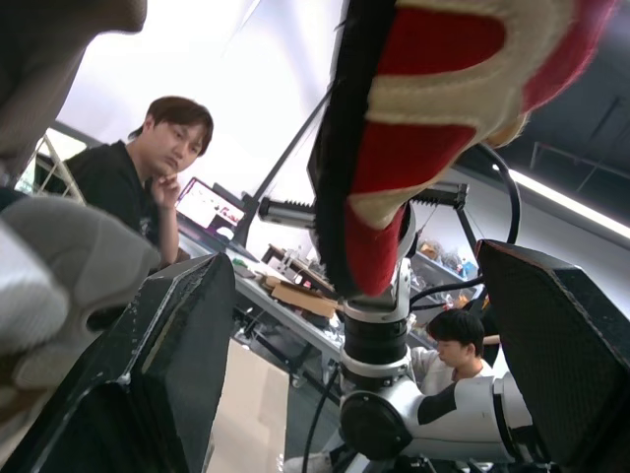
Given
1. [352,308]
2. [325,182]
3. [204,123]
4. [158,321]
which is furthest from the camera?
[204,123]

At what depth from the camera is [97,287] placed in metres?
0.15

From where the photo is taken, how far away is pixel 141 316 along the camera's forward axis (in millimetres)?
66

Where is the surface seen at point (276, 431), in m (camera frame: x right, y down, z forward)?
(-0.048, 0.236, 0.468)

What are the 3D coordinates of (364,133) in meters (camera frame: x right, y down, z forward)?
(0.011, -0.022, 0.087)

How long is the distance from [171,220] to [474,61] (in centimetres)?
115.6

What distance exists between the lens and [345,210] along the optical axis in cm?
10.3

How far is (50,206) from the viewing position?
0.14 meters

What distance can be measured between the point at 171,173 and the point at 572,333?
109.9 cm

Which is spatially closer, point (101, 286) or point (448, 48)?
point (448, 48)

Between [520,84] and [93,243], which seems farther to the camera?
[93,243]

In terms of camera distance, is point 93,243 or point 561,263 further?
point 93,243

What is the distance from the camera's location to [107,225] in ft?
0.50

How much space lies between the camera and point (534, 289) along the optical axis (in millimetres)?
77

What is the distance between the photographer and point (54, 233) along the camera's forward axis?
142 mm

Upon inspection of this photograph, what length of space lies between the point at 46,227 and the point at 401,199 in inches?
4.99

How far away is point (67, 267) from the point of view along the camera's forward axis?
141 mm

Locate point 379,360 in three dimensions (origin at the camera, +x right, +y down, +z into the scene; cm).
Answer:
(5.7, 11.2, 35.0)

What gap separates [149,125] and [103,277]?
0.98 meters

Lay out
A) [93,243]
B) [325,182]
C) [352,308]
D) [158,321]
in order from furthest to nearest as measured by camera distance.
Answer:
[352,308]
[93,243]
[325,182]
[158,321]

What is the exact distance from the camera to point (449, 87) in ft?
0.26

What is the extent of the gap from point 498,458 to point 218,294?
1.089 feet

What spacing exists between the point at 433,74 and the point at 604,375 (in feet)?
0.20
